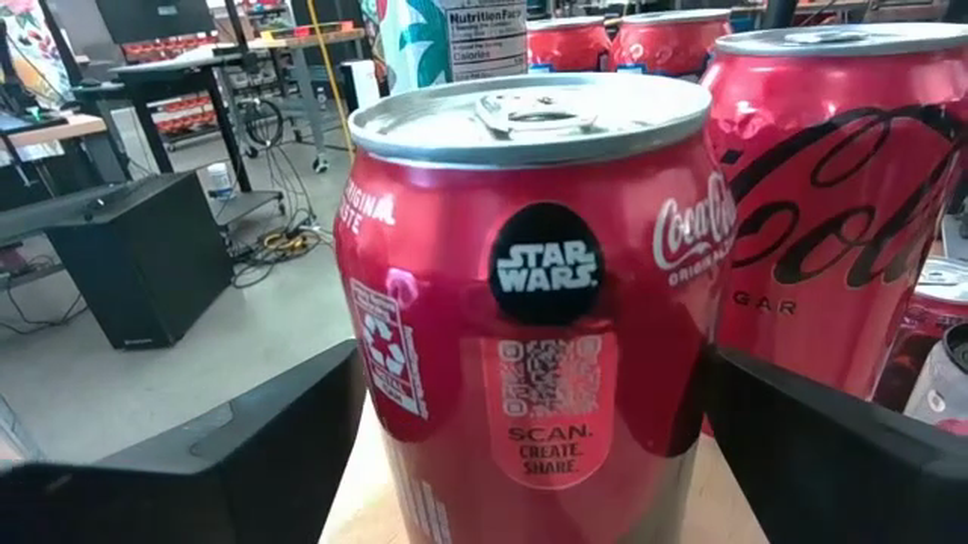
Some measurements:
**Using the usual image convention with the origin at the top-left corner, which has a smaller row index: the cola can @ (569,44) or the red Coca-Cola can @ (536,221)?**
The cola can

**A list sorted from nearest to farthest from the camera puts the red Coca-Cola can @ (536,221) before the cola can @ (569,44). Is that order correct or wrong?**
Correct

